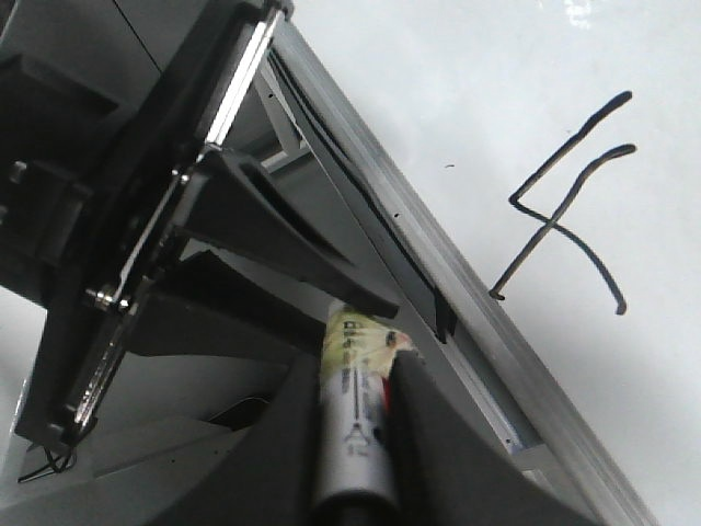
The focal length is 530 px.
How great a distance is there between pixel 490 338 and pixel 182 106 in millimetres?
162

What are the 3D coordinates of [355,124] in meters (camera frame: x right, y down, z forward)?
(0.000, -0.070, 0.294)

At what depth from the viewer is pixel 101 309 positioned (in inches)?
6.44

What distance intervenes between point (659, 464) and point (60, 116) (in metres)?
0.230

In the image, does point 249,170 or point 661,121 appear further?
point 661,121

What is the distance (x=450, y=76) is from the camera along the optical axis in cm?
24.7

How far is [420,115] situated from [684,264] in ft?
0.434

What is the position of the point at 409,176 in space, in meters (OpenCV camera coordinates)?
(0.028, -0.038, 0.271)

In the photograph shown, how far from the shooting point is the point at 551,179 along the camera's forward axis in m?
0.218

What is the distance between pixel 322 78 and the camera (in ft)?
1.020

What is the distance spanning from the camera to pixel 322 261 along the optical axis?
159mm

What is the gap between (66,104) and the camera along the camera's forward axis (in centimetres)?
14.7

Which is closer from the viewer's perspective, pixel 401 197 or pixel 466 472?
pixel 466 472

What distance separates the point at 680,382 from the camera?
191 mm

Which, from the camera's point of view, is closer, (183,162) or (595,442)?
(183,162)

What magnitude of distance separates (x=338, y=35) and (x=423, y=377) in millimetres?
247

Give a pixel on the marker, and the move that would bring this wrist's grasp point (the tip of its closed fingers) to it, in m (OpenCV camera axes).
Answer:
(353, 416), offset (-0.001, -0.002, -0.022)

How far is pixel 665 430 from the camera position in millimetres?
197
